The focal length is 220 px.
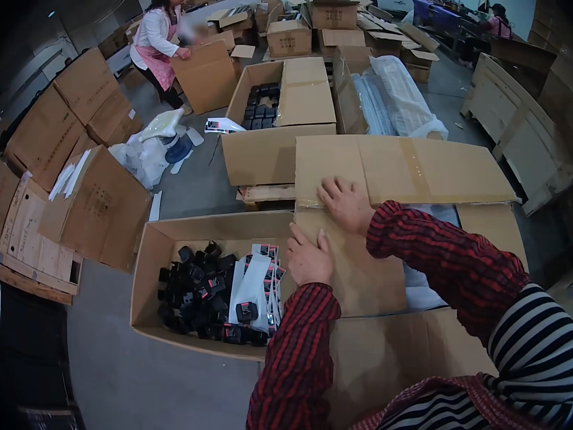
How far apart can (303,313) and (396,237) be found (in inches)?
7.57

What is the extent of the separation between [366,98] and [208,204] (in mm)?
1044

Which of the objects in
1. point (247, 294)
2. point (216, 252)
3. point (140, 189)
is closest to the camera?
point (247, 294)

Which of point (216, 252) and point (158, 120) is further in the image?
point (158, 120)

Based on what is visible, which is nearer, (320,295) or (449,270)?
(449,270)

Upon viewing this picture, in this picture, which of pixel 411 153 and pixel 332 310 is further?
pixel 411 153

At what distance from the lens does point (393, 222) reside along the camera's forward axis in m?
0.34

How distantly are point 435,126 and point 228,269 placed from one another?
3.383 ft

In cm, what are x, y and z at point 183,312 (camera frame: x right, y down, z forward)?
(-45.3, 42.0, 81.9)

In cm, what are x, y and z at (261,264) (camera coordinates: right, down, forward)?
(-10.6, 20.3, 89.9)

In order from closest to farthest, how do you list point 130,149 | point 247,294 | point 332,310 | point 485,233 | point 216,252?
point 332,310 < point 485,233 < point 247,294 < point 216,252 < point 130,149

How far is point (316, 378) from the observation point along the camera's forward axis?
267 mm

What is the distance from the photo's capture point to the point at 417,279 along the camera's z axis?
0.42 meters

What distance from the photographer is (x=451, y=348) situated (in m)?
0.28

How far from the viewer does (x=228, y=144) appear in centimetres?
85.4

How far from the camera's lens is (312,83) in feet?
3.00

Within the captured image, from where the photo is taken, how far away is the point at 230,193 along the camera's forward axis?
1.13 metres

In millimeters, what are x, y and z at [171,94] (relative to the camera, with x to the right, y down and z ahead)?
(-1002, -1041, 1502)

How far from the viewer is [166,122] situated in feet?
3.57

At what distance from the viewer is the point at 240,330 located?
0.76 metres

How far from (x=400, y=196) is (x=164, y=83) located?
173.2cm

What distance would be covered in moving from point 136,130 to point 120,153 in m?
0.66

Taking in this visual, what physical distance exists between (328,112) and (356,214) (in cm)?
56.2
